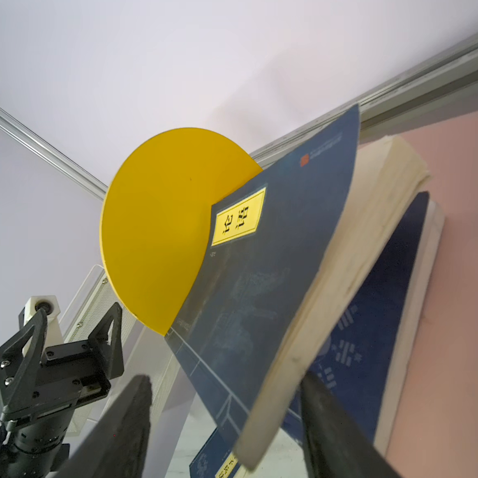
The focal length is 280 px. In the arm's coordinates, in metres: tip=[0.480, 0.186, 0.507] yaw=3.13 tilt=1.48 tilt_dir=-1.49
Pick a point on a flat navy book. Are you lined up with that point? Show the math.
Flat navy book: pixel (394, 267)
Going straight down, the gripper lands at: (346, 456)
Error right in the picture ~ 0.063 m
Error up in the picture ~ 0.057 m
Picture right, in the arm's axes = (cos(yaw), sin(yaw)) = (cos(3.13), sin(3.13)) = (-1.000, 0.012)
Picture up, in the arm's axes = (-sin(yaw), cos(yaw)) = (-0.012, -1.000)
Move = error right * picture right + error up * picture up = 0.063 * (-1.000, 0.012) + 0.057 * (-0.012, -1.000) = (-0.064, -0.056) m
Goal = tip + move = (0.480, 0.186) + (-0.064, -0.056) = (0.416, 0.130) m
Distance to move = sqrt((-0.064)**2 + (-0.056)**2) = 0.085 m
Lined up (within 0.02 m)? 0.085 >= 0.02, so no
